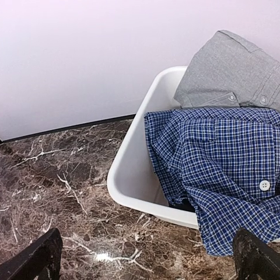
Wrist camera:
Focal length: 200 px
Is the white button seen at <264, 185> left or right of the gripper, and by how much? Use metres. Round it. 0.13 right
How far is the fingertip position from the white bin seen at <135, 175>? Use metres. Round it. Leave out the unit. 0.20
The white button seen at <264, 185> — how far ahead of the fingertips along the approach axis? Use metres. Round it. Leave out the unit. 0.09
